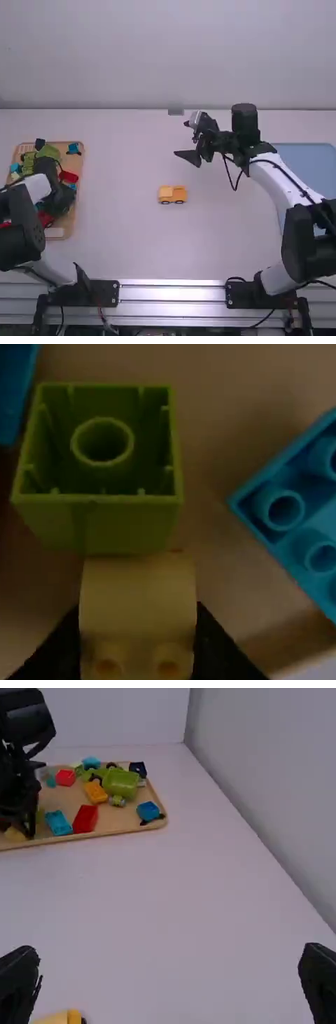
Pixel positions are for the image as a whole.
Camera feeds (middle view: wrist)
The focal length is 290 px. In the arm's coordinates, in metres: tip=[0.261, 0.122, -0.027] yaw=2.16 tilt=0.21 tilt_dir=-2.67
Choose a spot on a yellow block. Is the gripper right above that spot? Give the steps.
Yellow block: pixel (137, 594)
Going straight down, the gripper lands at: (137, 619)
Gap right in the picture: about -0.001 m
Gap up in the picture: about 0.019 m
Picture right, in the arm's axes = (cos(yaw), sin(yaw)) = (cos(2.16), sin(2.16)) = (-0.556, 0.831)
Picture up, in the arm's axes = (-sin(yaw), cos(yaw)) = (-0.831, -0.556)
Move = gap right * picture right + gap up * picture up = -0.001 * (-0.556, 0.831) + 0.019 * (-0.831, -0.556) = (-0.015, -0.011) m
New position = tip + move = (0.261, 0.122) + (-0.015, -0.011) = (0.246, 0.111) m
Length of the move = sqrt((-0.015)^2 + (-0.011)^2) = 0.019 m
Lined up (within 0.02 m)? 0.019 < 0.02, so yes
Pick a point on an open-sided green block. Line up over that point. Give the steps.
Open-sided green block: pixel (97, 514)
Going straight down, the gripper lands at: (137, 619)
Gap right in the picture: about -0.009 m
Gap up in the picture: about 0.043 m
Picture right, in the arm's axes = (cos(yaw), sin(yaw)) = (cos(2.16), sin(2.16)) = (-0.556, 0.831)
Picture up, in the arm's axes = (-sin(yaw), cos(yaw)) = (-0.831, -0.556)
Move = gap right * picture right + gap up * picture up = -0.009 * (-0.556, 0.831) + 0.043 * (-0.831, -0.556) = (-0.031, -0.031) m
New position = tip + move = (0.261, 0.122) + (-0.031, -0.031) = (0.230, 0.091) m
Length of the move = sqrt((-0.031)^2 + (-0.031)^2) = 0.044 m
Lined up already (within 0.02 m)? 0.044 >= 0.02, so no
